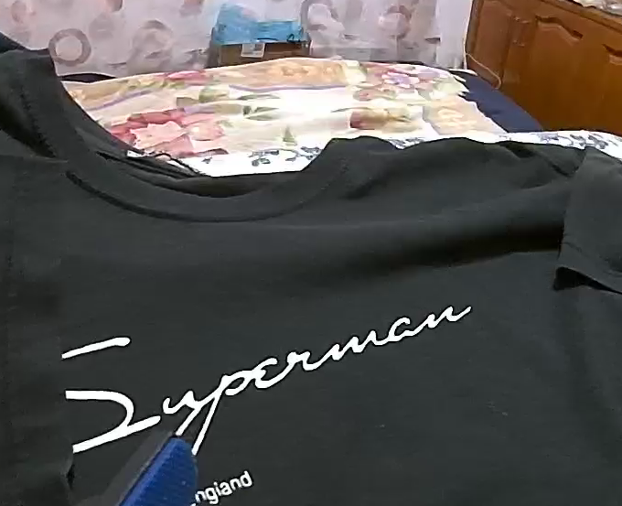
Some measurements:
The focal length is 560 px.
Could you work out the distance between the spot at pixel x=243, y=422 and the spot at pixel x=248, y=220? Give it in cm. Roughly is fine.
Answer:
Approx. 12 cm
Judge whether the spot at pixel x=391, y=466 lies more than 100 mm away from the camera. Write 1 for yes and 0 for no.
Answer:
1
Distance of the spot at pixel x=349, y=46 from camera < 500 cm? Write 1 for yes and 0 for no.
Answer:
1
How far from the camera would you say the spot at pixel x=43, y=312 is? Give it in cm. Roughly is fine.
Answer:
Approx. 22 cm
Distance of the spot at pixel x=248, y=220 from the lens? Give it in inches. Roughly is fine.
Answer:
Approx. 11 in
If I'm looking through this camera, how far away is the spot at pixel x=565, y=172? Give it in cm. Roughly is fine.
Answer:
Approx. 34 cm
